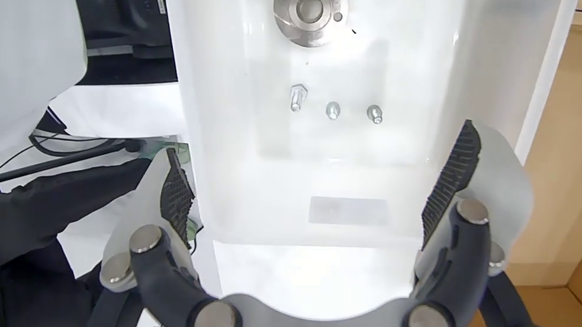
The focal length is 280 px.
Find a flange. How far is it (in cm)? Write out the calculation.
Location: (310, 6)
Opposite edges: (273, 6), (347, 6)
Size in the image = 347 - 273 = 74 px
Actual size: about 5.5 cm
Depth = focal length * actual size / size in the image = 280 * 5.5 / 74 = 20.8 cm
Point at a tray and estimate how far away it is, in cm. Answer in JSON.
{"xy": [434, 67], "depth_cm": 23.5}
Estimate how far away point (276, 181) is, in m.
0.281
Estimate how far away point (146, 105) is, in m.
0.610
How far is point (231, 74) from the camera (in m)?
0.240
